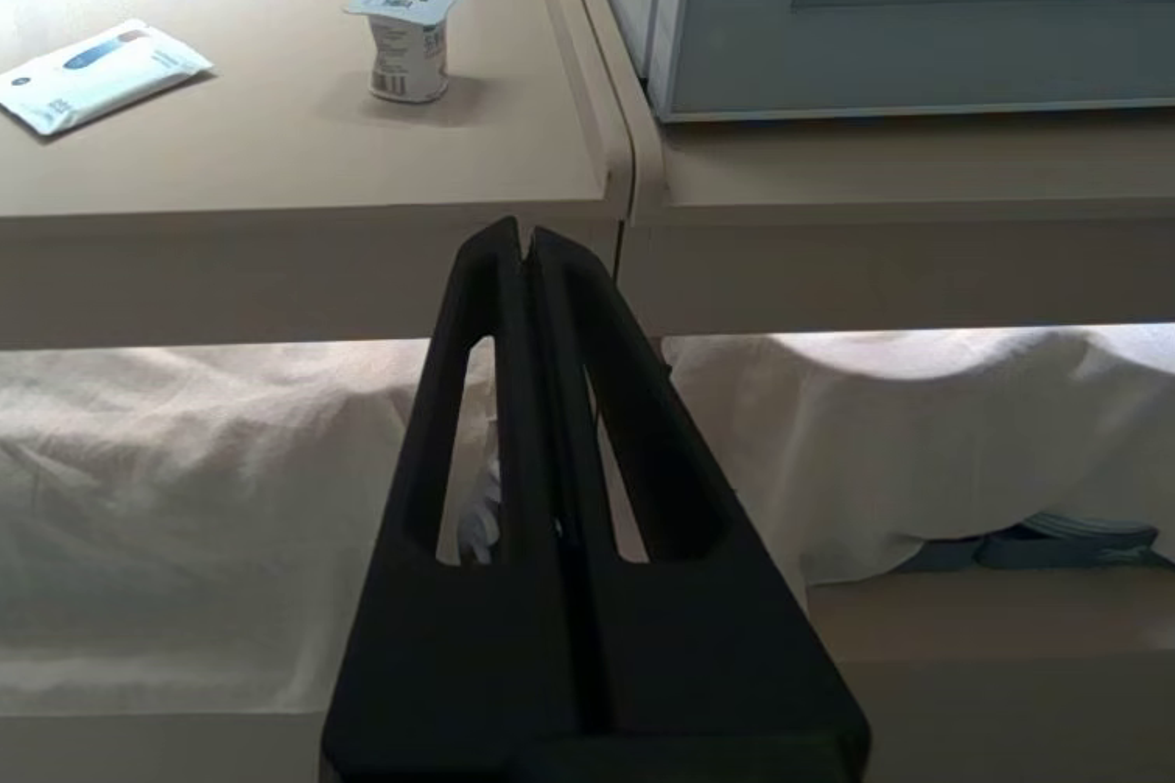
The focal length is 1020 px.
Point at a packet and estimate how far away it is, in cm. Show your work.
Position in the image: (114, 69)
Edges: (8, 110), (182, 42)
Size in the image = sqrt((182 - 8)**2 + (110 - 42)**2) = 187 px
Physical size ~ 12.1 cm
Depth = focal length * physical size / size in the image = 1020 * 12.1 / 187 = 66.0 cm
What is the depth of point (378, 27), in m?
0.599
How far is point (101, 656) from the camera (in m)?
0.879
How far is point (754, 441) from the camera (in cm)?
88.3
